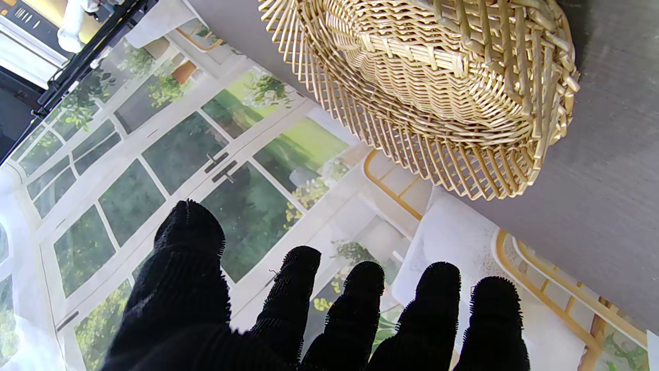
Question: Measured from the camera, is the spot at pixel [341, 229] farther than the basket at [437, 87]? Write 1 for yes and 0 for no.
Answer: 1

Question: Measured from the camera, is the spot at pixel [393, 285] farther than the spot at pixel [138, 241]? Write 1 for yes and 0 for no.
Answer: 0

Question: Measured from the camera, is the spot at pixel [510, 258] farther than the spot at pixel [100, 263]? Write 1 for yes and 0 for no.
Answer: 0

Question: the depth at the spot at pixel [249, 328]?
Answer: about 540 millimeters

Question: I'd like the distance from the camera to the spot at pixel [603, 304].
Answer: about 416 millimeters

